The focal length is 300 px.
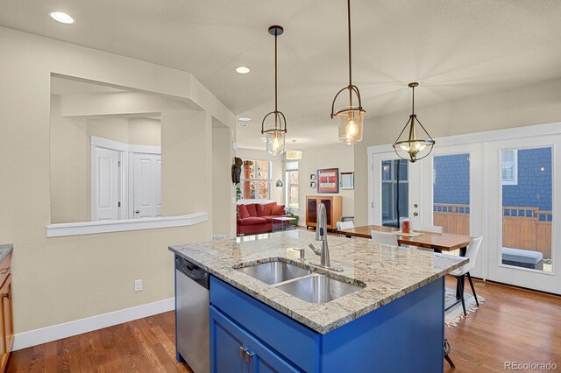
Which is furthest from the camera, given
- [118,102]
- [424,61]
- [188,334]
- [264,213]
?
[264,213]

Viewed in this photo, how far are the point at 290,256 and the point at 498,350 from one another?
2033mm

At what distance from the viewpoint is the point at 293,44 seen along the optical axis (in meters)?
2.78

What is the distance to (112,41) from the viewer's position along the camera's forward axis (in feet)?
8.80

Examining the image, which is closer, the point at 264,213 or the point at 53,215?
the point at 53,215

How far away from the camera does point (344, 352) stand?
1.17 m

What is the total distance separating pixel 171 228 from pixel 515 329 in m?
3.61

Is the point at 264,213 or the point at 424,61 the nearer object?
the point at 424,61

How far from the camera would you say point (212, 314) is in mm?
1802

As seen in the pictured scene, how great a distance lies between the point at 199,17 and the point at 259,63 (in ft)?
3.24

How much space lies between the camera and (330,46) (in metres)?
2.84

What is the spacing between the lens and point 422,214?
16.7 ft

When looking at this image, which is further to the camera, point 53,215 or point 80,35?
point 53,215

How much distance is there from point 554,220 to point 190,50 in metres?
4.80

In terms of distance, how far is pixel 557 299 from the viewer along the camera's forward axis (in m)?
3.63

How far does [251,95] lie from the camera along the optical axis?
14.1 ft

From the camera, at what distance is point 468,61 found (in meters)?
3.21

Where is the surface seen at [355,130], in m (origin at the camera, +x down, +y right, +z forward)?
(-0.40, 0.54, 2.15)

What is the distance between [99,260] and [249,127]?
4370mm

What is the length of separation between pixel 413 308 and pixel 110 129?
4864 mm

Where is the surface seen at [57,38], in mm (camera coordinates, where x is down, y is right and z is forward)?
(-1293, -1941, 2602)

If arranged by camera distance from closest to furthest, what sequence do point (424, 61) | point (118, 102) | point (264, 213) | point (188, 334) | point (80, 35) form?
point (188, 334)
point (80, 35)
point (424, 61)
point (118, 102)
point (264, 213)

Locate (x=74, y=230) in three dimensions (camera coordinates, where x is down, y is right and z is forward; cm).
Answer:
(40, -188, 273)
